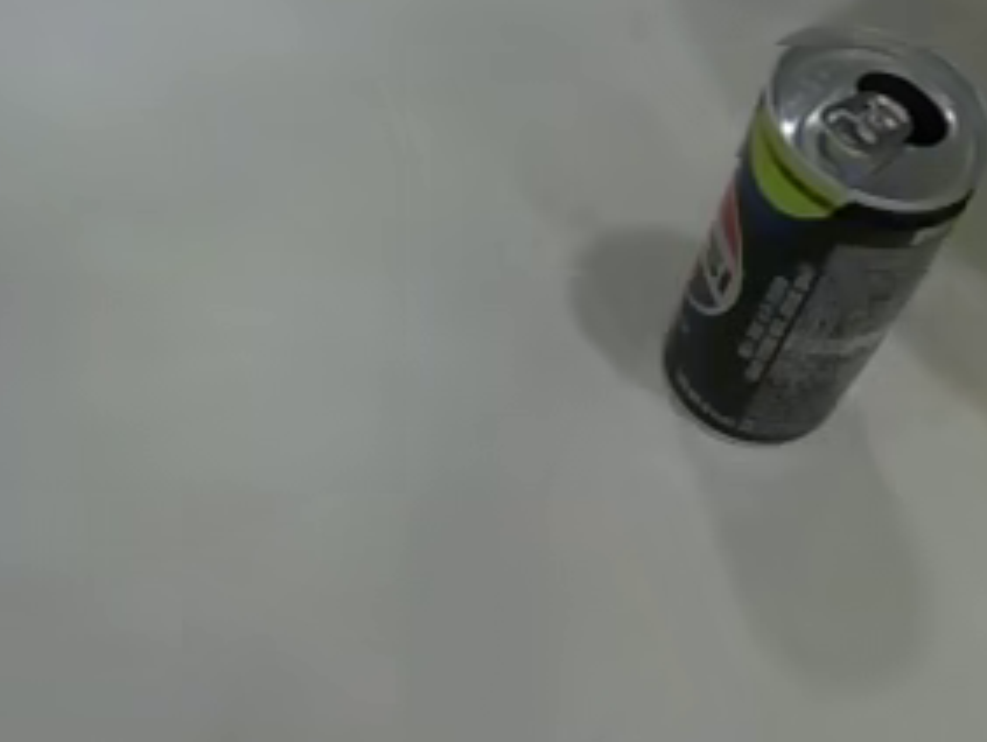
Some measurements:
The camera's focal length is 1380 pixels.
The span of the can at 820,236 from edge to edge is 5.0cm.
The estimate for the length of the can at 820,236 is 10.9cm.
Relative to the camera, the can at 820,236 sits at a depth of 29.9cm.
